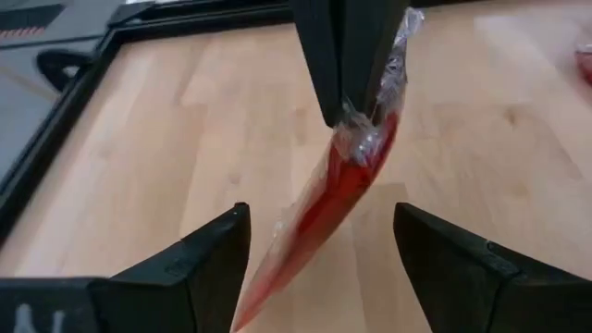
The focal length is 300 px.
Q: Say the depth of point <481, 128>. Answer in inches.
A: Approx. 10.6 inches
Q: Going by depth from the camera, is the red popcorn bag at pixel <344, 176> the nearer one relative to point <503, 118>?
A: Yes
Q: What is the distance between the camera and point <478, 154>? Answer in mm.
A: Approx. 253 millimeters
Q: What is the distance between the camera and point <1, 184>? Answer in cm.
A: Approx. 27.5 centimeters
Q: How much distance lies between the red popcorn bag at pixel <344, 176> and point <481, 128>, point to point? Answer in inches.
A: Approx. 9.8 inches
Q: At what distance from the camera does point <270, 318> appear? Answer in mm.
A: Approx. 196 millimeters
